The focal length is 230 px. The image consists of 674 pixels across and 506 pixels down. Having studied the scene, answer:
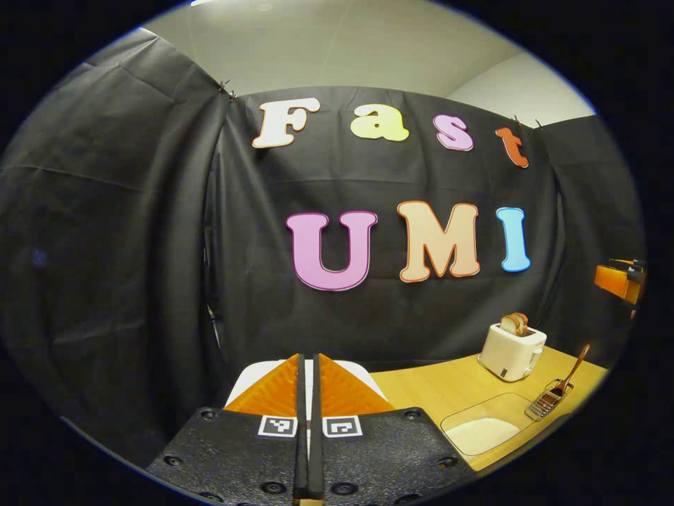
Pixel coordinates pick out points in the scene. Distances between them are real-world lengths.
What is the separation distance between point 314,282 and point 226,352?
47.5 cm

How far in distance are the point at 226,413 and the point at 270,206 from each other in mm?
795

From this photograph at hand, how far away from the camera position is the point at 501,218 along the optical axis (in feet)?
2.388

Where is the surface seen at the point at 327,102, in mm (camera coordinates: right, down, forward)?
(-18, -777, 807)

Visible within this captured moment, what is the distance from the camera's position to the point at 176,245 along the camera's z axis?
0.570 meters

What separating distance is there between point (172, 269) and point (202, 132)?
0.616 m

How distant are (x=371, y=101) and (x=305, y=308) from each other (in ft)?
3.369

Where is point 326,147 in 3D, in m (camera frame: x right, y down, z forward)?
(-0.032, -0.470, 0.791)

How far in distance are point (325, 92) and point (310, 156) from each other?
44.7cm

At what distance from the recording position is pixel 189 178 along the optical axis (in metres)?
0.613

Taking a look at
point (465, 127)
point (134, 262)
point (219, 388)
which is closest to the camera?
point (134, 262)

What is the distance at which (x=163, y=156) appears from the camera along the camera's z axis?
463mm

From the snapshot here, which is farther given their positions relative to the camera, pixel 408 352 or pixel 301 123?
pixel 301 123

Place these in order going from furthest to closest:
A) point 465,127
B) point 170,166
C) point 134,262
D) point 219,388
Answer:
1. point 465,127
2. point 219,388
3. point 170,166
4. point 134,262

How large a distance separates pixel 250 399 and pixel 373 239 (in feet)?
2.297

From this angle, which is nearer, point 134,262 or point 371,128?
point 134,262

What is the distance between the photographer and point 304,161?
793 millimetres

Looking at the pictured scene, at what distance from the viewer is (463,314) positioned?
716mm

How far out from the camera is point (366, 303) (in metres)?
0.731

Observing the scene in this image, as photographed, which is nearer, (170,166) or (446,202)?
(170,166)

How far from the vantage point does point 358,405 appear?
0.262 ft

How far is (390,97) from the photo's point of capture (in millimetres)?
789

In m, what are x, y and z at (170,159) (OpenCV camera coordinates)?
(-0.509, -0.340, 0.502)
